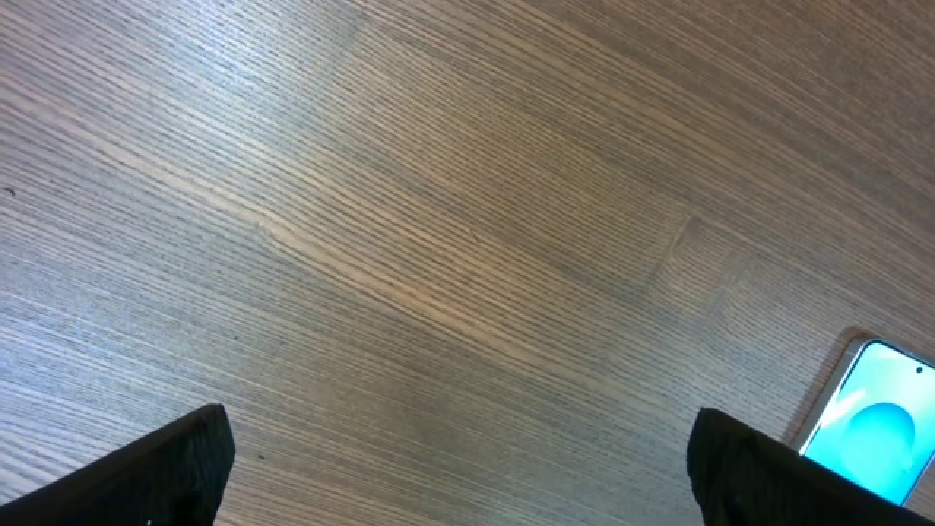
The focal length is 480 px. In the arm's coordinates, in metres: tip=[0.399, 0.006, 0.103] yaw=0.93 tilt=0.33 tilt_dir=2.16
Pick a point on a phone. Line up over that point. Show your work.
Phone: at (865, 437)
Where the gripper would land: (436, 303)
Offset right in the image ≈ 0.218 m
Offset up in the image ≈ -0.073 m
Image right, in the arm's axes = (cos(yaw), sin(yaw)) = (cos(0.93), sin(0.93)) = (0.598, 0.802)
Image up, in the arm's axes = (-sin(yaw), cos(yaw)) = (-0.802, 0.598)
Move = offset right × image right + offset up × image up = 0.218 × (0.598, 0.802) + (-0.073) × (-0.802, 0.598) = (0.189, 0.131) m
Target = tip + move = (0.399, 0.006) + (0.189, 0.131) = (0.588, 0.137) m
Distance to move = √(0.189² + 0.131²) = 0.230 m
Lined up before moving (within 0.02 m)? 0.230 ≥ 0.02, so no
